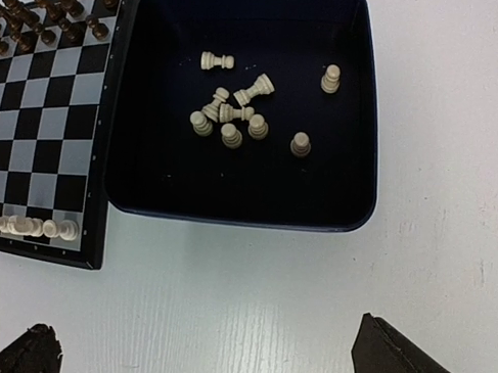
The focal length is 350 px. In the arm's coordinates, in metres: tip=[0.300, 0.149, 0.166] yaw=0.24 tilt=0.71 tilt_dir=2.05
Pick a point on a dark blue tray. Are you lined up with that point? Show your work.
Dark blue tray: pixel (284, 31)
Spot straight below the gripper: (252, 285)
Gap right in the image ≈ 0.040 m
Gap up in the image ≈ 0.214 m
Image right, in the arm's axes = (cos(yaw), sin(yaw)) = (cos(0.24), sin(0.24)) = (0.971, 0.238)
Image up, in the arm's axes = (-sin(yaw), cos(yaw)) = (-0.238, 0.971)
Move = gap right · image right + gap up · image up = 0.040 · (0.971, 0.238) + 0.214 · (-0.238, 0.971) = (-0.012, 0.217) m
Target = tip + move = (0.300, 0.149) + (-0.012, 0.217) = (0.288, 0.366) m
Distance to move = √((-0.012)² + 0.217²) = 0.217 m
Lined up (within 0.02 m)? 0.217 ≥ 0.02, so no
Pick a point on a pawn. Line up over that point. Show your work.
Pawn: pixel (202, 127)
Spot straight below the gripper: (252, 285)
Gap right in the image ≈ -0.033 m
Gap up in the image ≈ 0.123 m
Image right, in the arm's axes = (cos(yaw), sin(yaw)) = (cos(0.24), sin(0.24)) = (0.971, 0.238)
Image up, in the arm's axes = (-sin(yaw), cos(yaw)) = (-0.238, 0.971)
Move = gap right · image right + gap up · image up = -0.033 · (0.971, 0.238) + 0.123 · (-0.238, 0.971) = (-0.061, 0.112) m
Target = tip + move = (0.300, 0.149) + (-0.061, 0.112) = (0.239, 0.261) m
Distance to move = √((-0.061)² + 0.112²) = 0.128 m
Lined up before moving (within 0.02 m)? 0.128 ≥ 0.02, so no
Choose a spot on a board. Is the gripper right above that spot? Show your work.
Board: pixel (21, 125)
Spot straight below the gripper: (252, 285)
Gap right in the image ≈ -0.217 m
Gap up in the image ≈ 0.146 m
Image right, in the arm's axes = (cos(yaw), sin(yaw)) = (cos(0.24), sin(0.24)) = (0.971, 0.238)
Image up, in the arm's axes = (-sin(yaw), cos(yaw)) = (-0.238, 0.971)
Move = gap right · image right + gap up · image up = -0.217 · (0.971, 0.238) + 0.146 · (-0.238, 0.971) = (-0.245, 0.090) m
Target = tip + move = (0.300, 0.149) + (-0.245, 0.090) = (0.055, 0.239) m
Distance to move = √((-0.245)² + 0.090²) = 0.261 m
Lined up (within 0.02 m)? 0.261 ≥ 0.02, so no
